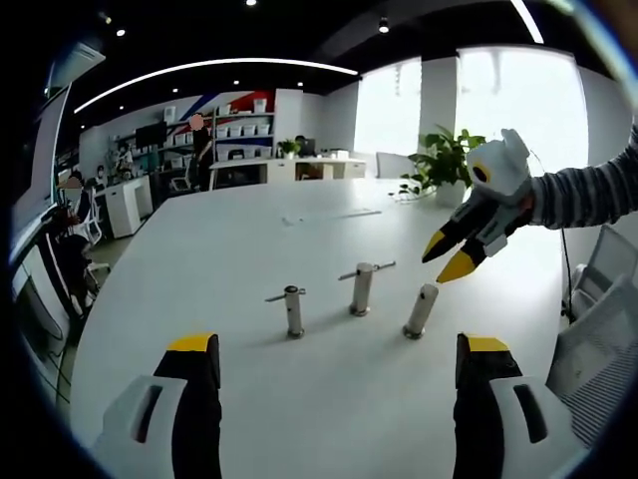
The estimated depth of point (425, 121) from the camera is 2454 mm.
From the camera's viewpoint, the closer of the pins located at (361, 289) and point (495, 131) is the pins located at (361, 289).
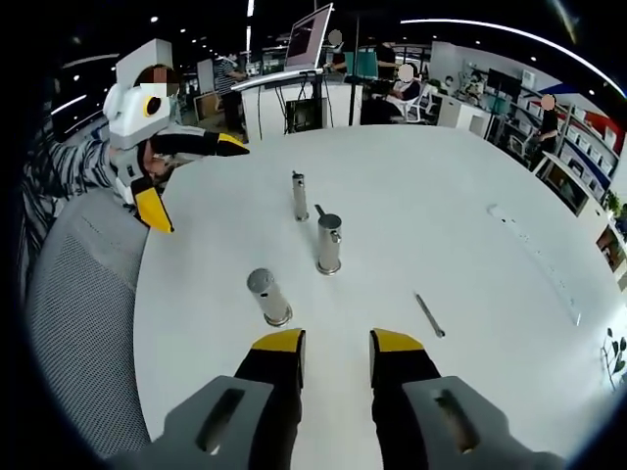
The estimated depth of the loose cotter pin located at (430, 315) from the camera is 176 mm.
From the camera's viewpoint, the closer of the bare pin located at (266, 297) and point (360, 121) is the bare pin located at (266, 297).
